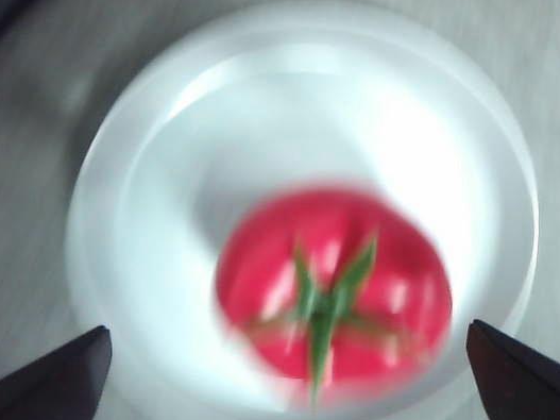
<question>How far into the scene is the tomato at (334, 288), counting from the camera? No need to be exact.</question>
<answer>15 cm</answer>
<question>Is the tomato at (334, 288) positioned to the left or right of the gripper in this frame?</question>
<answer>Right</answer>
